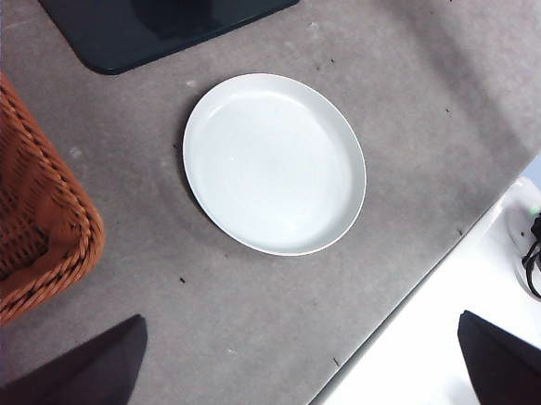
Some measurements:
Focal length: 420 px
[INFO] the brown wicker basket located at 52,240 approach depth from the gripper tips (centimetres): 18
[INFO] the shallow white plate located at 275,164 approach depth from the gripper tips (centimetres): 31
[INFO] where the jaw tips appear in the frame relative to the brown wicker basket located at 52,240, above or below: below
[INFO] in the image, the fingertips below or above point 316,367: above
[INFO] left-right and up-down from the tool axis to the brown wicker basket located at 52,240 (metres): 0.19 left / 0.05 down
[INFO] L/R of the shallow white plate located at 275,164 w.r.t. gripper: left
